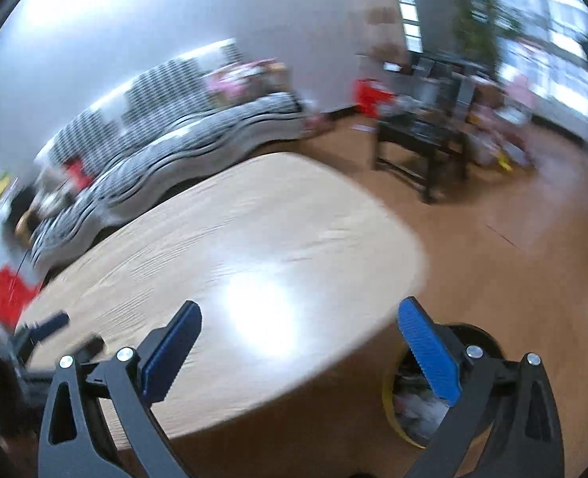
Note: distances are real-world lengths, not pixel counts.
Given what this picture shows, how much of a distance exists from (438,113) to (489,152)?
15.21 inches

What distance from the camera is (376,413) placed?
473 mm

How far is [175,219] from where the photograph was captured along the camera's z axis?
47.3 cm

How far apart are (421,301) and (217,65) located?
163.4 cm

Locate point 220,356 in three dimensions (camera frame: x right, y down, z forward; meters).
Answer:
(-0.081, 0.129, 0.237)

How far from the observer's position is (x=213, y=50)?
3.711 ft

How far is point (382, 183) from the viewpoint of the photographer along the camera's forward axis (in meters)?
1.133

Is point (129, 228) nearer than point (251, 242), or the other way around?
point (251, 242)

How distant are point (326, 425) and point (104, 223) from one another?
111.9cm

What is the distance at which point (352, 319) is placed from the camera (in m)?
0.238

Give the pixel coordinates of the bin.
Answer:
(419, 407)

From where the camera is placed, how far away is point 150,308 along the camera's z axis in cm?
31.0

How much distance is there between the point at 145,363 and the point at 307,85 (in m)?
2.045

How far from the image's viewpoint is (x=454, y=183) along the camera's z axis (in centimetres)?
101.2

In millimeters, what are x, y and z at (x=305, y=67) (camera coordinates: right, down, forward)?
(84, -1343, 1561)

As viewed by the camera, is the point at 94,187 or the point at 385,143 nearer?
the point at 94,187

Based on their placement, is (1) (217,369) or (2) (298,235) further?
(2) (298,235)

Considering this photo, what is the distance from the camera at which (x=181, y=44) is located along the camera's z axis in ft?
3.511
